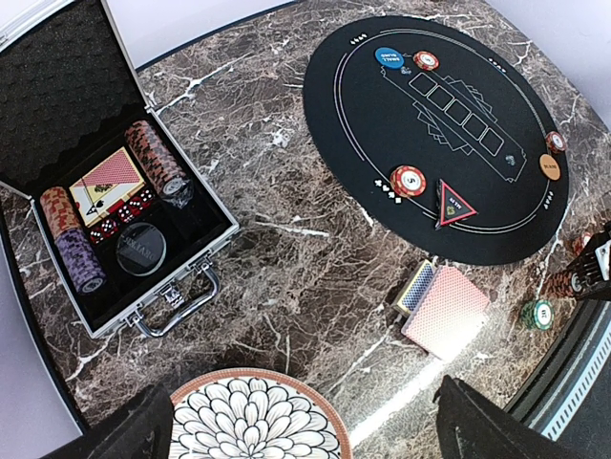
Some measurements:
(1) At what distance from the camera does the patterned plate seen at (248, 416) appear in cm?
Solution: 29.8
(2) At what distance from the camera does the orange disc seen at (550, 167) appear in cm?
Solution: 43.2
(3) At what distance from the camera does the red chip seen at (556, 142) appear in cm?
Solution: 43.9
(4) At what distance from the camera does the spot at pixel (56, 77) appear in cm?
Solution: 23.3
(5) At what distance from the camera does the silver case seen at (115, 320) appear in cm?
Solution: 29.6
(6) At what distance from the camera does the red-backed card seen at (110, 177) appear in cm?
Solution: 35.0
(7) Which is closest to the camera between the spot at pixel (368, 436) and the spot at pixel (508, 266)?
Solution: spot at pixel (368, 436)
